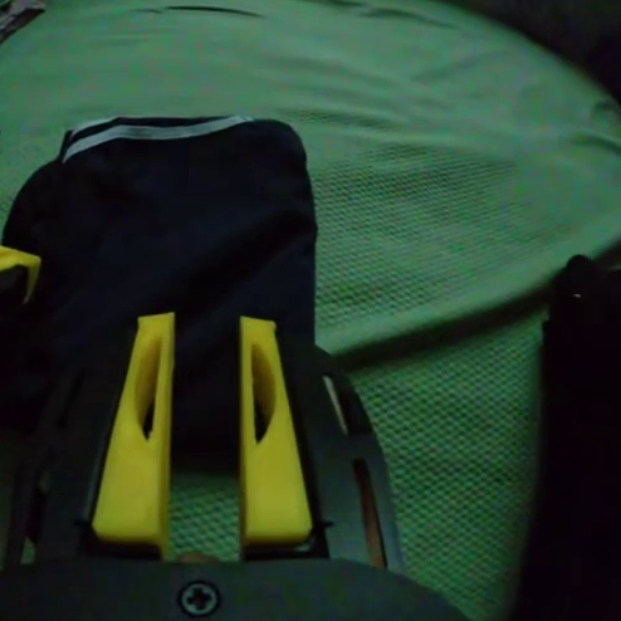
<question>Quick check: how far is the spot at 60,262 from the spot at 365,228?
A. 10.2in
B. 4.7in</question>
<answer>A.</answer>
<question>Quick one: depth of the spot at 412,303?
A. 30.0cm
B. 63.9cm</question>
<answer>A.</answer>
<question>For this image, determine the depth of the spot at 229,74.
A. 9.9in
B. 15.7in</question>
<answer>B.</answer>
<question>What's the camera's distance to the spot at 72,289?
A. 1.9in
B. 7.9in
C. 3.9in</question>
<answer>B.</answer>
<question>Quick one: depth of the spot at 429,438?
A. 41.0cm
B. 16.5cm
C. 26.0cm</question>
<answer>C.</answer>
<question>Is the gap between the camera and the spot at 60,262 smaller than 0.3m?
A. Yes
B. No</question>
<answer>A.</answer>
